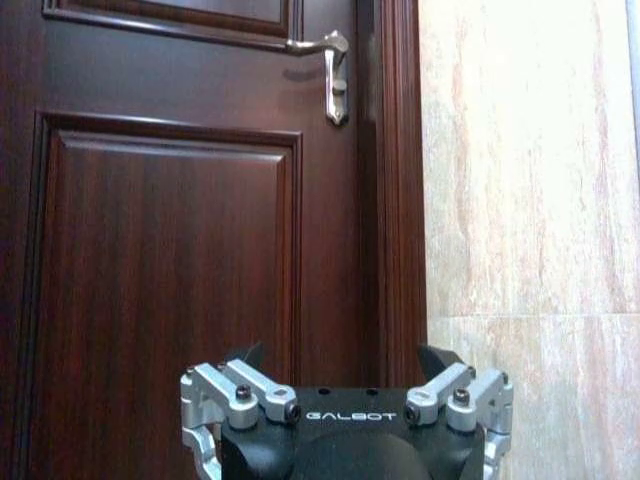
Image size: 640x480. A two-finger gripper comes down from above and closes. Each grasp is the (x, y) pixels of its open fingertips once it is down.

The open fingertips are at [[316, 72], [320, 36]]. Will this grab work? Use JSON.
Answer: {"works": true}

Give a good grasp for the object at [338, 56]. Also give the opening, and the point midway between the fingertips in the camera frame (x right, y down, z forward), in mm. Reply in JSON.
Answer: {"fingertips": [[317, 35], [320, 73]], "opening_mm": 57, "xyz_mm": [-12, -266, 621]}

